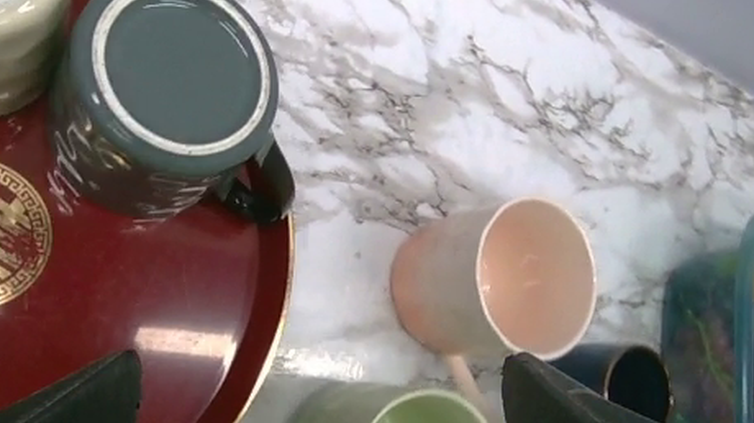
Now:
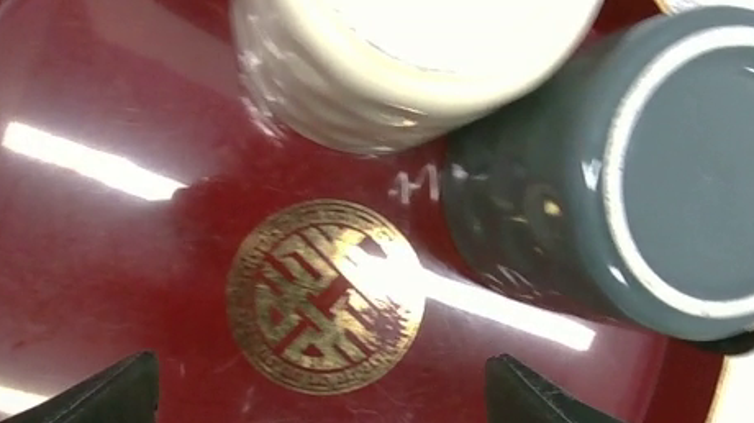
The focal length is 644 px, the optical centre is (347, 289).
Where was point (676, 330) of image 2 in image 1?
[183, 168]
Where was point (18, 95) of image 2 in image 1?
out of view
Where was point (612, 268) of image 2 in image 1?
[114, 129]
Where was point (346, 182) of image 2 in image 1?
out of view
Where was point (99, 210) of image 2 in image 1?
out of view
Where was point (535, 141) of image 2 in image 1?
[62, 66]
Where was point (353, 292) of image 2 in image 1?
out of view
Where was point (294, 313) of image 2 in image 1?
out of view
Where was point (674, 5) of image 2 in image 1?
hidden
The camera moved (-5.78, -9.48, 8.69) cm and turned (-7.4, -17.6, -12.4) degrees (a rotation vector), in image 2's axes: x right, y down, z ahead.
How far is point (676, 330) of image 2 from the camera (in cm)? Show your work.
Match in image 1: (183, 168)
Lens distortion: small
With the camera's turn undone = (183, 168) rotated by (7.4, 17.6, 12.4) degrees = (420, 72)
Shift in y = 72 - 330 = -258 px
Pixels from centre = 72 - 289 = -217 px
Depth = (focal length * move down - pixels from centre * move ahead) / shift = (644 * (-9.48) - (-217) * 8.69) / (-258) = (-6105.12 - (-1885.73)) / (-258) = -4219.39 / (-258) = 16.4 cm
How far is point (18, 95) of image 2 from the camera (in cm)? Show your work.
Match in image 1: out of view, so can't triangulate
Depth by eye ~ 20.4 cm
